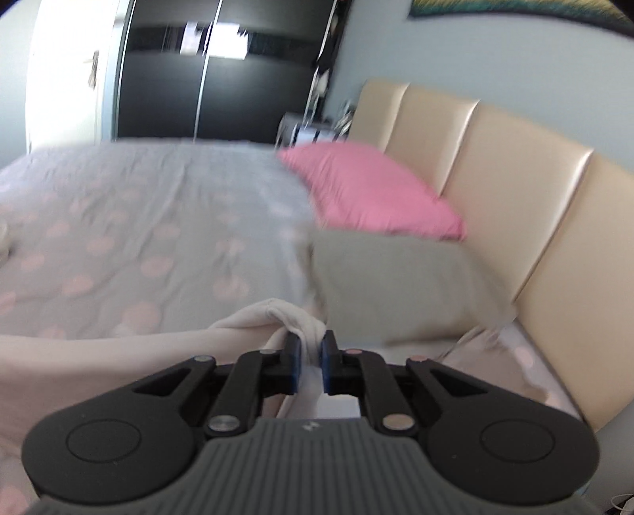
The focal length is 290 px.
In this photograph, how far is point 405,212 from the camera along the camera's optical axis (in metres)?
0.87

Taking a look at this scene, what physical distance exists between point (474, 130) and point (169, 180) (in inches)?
42.86

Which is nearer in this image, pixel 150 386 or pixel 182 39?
pixel 150 386

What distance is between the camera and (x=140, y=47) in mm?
1566

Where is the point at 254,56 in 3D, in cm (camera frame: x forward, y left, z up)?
(191.7, 44.5, 168.8)

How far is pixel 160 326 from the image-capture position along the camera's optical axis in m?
0.46

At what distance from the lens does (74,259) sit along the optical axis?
1.701ft

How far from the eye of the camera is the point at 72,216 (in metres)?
0.64

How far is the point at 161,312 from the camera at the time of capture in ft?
1.60

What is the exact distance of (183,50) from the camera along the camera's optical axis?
1.71 meters

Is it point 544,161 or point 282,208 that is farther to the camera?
point 282,208

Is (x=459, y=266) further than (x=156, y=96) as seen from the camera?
No

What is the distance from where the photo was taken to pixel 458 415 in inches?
2.18

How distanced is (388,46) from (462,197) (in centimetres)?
121.3

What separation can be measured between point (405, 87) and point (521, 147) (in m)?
0.75

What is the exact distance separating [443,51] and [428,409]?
59.20 inches

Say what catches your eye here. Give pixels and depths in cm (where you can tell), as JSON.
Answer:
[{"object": "grey pillow", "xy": [396, 288], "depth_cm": 62.7}, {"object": "pink pillow", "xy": [373, 190], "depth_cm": 91.1}, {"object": "cream headboard", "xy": [514, 198], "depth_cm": 71.8}, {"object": "pale pink garment", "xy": [119, 356]}]

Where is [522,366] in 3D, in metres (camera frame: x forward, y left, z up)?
(0.578, -0.526, -0.242)
